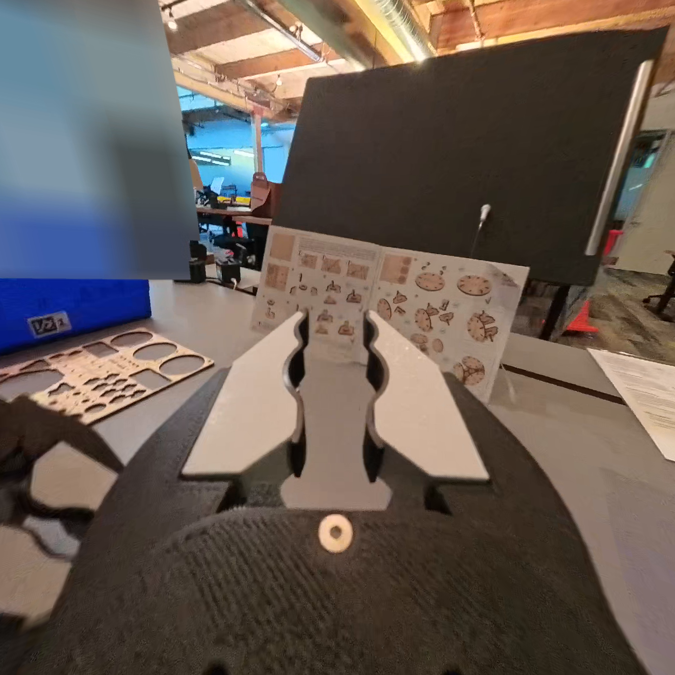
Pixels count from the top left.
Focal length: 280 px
**Estimate depth: the spot at pixel (527,21).**
3.61 metres

**what's the real distance the spot at pixel (561,18) to the spot at pixel (604,474)**
5.76 metres

**Which is nearest the camera out of the spot at pixel (604,474) and the spot at pixel (328,152)?**
The spot at pixel (604,474)

